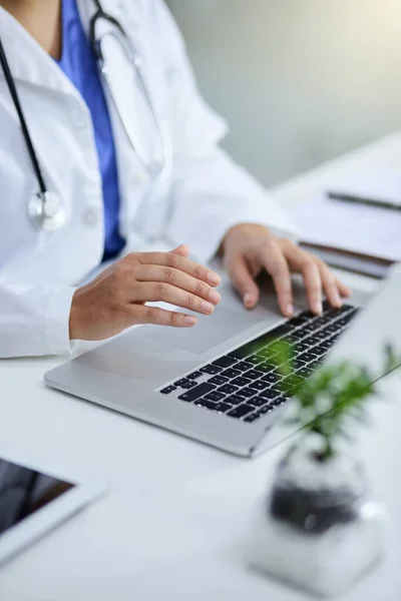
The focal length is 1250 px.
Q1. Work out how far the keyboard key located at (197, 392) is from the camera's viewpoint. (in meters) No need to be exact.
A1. Around 1.2 m

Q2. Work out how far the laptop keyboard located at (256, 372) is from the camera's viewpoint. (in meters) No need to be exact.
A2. Around 1.2 m

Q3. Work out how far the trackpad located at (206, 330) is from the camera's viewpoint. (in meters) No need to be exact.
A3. Around 1.3 m

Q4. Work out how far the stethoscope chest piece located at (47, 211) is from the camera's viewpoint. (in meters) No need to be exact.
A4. Around 1.4 m

